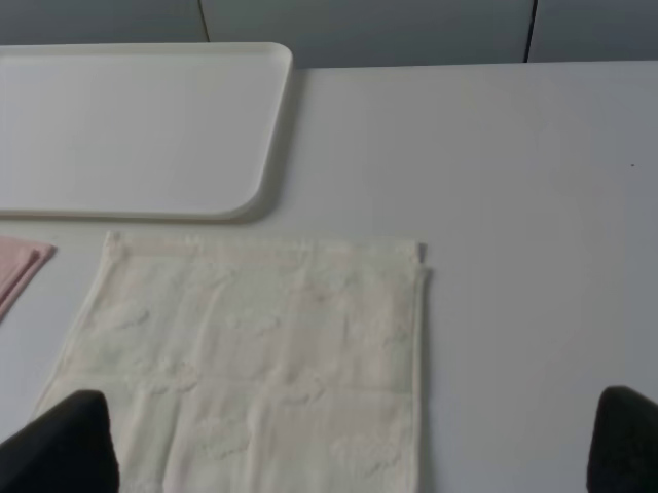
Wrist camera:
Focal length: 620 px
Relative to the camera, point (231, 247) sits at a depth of 483 millimeters.
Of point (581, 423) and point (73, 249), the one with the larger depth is point (73, 249).
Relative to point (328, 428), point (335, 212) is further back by 117 millimeters.
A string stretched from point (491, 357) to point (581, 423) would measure 64 millimeters.
